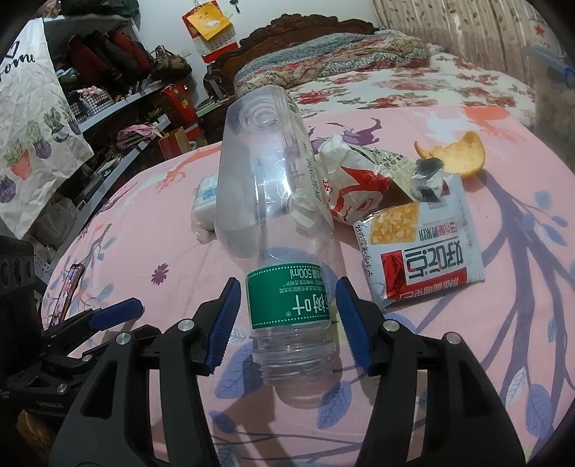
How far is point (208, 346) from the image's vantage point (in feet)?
0.223

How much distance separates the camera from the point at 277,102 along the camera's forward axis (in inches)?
5.36

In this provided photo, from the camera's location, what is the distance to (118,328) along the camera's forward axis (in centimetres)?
16.6

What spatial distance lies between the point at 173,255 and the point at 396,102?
691 millimetres

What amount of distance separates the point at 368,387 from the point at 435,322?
5.3 centimetres

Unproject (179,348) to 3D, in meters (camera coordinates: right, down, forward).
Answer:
(-0.036, 0.040, 0.060)

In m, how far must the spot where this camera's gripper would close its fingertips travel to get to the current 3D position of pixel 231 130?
0.112

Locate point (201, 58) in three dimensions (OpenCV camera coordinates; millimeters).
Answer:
(-861, -1724, 1588)

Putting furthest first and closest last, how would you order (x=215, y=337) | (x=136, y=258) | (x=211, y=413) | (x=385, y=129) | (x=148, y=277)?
1. (x=385, y=129)
2. (x=136, y=258)
3. (x=148, y=277)
4. (x=211, y=413)
5. (x=215, y=337)

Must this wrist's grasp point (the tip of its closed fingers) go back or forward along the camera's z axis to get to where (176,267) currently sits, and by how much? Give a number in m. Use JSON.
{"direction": "forward", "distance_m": 0.071}

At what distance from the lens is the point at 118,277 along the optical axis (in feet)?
0.740

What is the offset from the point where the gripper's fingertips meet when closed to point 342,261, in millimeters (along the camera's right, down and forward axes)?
(37, -15, 22)

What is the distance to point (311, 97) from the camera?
814 millimetres

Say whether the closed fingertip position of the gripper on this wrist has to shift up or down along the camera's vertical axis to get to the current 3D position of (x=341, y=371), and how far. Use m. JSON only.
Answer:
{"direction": "down", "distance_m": 0.041}

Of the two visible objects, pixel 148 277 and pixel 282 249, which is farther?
pixel 148 277

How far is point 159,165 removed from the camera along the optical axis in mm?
564

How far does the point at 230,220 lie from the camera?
113 mm

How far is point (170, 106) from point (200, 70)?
0.550 m

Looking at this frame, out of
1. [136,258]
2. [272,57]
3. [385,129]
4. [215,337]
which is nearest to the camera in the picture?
[215,337]

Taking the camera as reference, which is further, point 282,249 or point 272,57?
point 272,57

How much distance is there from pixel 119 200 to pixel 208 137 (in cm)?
159.8

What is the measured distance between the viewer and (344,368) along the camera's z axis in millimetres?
102

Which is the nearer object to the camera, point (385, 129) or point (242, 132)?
point (242, 132)

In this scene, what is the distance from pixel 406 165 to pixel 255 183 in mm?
126

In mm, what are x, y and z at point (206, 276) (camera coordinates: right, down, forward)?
(-71, 39, 181)

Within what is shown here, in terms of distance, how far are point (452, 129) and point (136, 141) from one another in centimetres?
168.5

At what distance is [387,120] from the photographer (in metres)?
0.309
